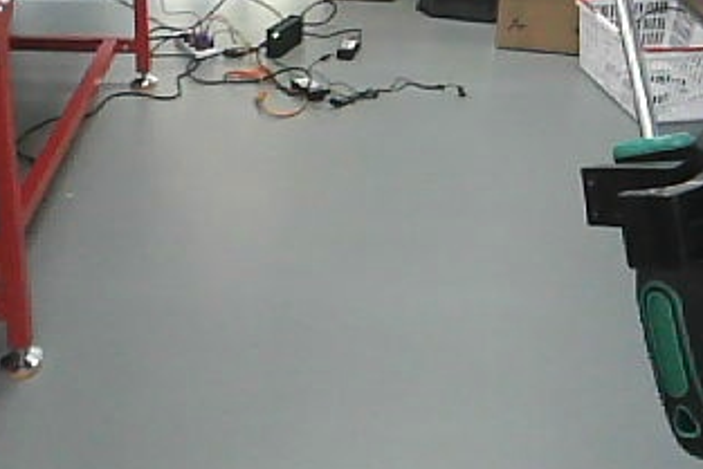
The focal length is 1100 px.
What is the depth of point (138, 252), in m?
2.385
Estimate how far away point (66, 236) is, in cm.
245.0
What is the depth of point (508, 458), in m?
1.850
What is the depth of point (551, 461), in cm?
190.8
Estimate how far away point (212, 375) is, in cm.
207.5
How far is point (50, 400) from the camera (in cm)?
200.0
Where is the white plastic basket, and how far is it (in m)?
(690, 72), 3.114 m
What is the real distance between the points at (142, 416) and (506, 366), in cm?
69.2
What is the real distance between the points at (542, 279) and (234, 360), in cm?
68.2
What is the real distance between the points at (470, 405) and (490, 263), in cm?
48.9
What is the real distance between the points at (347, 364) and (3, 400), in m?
0.641
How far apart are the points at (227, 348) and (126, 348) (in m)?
0.203
